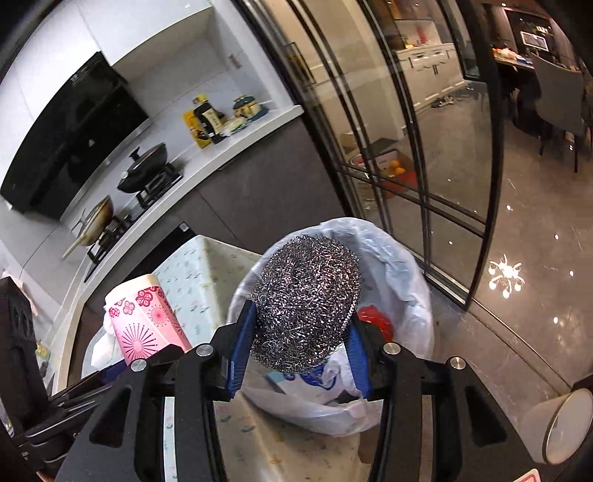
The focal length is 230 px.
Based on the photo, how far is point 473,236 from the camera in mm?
540

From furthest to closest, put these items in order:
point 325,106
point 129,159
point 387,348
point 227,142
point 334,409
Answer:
point 129,159 > point 227,142 > point 325,106 > point 334,409 > point 387,348

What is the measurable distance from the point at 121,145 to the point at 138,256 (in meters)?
0.701

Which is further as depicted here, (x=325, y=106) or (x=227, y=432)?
(x=325, y=106)

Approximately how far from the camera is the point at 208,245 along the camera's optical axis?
0.498 meters

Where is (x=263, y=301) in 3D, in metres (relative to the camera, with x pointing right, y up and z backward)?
(-0.017, -0.025, -0.109)

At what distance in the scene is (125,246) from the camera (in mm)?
726

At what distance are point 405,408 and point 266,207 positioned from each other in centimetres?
96.5

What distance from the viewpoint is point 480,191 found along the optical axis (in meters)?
0.434

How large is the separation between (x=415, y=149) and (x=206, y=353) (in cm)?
68.2

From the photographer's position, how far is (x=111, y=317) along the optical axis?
127mm

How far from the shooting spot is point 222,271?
454 millimetres

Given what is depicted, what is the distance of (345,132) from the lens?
0.808m

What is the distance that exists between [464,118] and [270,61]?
29.99 inches

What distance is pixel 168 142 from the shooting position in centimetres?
108.1

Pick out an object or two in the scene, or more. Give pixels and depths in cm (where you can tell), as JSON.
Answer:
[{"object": "bin", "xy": [404, 259], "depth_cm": 22.4}, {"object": "glossy floor", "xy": [519, 296]}, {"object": "scourer", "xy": [308, 300], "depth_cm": 9.3}]

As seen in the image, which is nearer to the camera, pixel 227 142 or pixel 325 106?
pixel 325 106

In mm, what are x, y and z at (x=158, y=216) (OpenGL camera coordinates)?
(-531, 126, -752)
